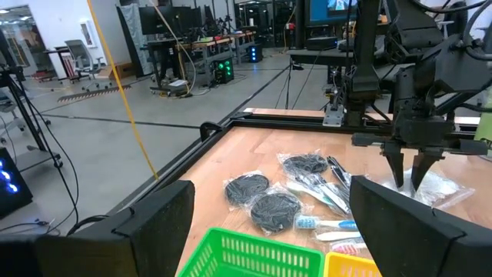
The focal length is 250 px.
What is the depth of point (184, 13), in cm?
472.9
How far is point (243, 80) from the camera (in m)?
5.111
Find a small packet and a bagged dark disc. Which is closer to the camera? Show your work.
Small packet: at (440, 193), depth ≈ 42.9 cm
Bagged dark disc: at (247, 185), depth ≈ 49.6 cm
Depths: 42.9 < 49.6
Closer: small packet
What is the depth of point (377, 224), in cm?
8.6
